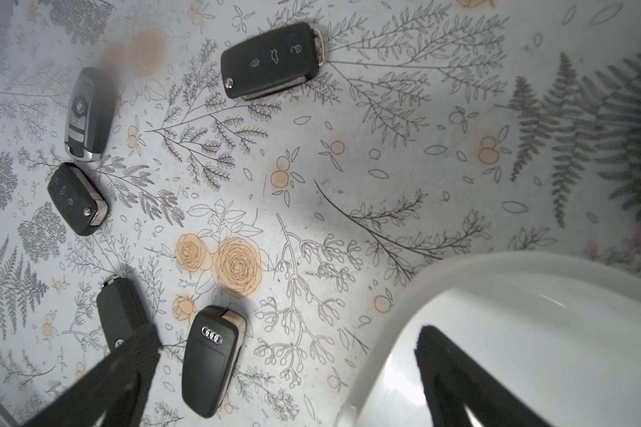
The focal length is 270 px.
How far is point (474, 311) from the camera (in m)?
0.13
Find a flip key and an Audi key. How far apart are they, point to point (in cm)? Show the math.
Flip key: at (272, 59), depth: about 16.6 cm
Audi key: at (213, 359), depth: about 16.9 cm
Offset in the image plane: about 17.9 cm
Depth offset = 16.9 - 16.6 = 0.3 cm
Distance = sqrt(offset in the image plane^2 + depth offset^2) = sqrt(17.9^2 + 0.3^2) = 17.9 cm
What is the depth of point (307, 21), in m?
0.18
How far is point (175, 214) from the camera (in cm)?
20.9
